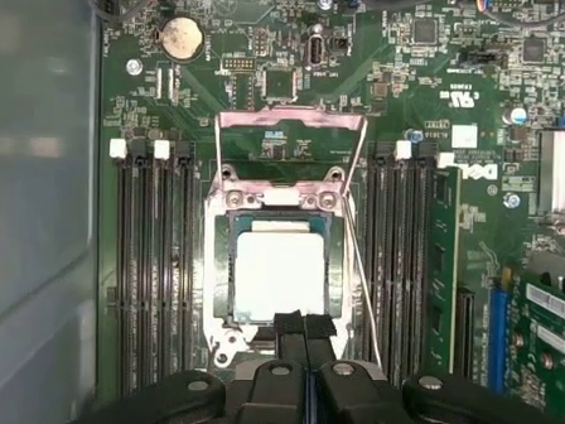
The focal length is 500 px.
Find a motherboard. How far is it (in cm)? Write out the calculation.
Location: (299, 138)
Endpoints: (378, 355), (401, 12)
Span in the image = sqrt((401 - 378)^2 + (355 - 12)^2) = 344 px
Physical span: about 17.9 cm
Depth = focal length * physical span / span in the image = 500 * 17.9 / 344 = 26.0 cm
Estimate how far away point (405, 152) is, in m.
0.24
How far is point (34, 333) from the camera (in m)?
0.18
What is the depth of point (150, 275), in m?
0.25
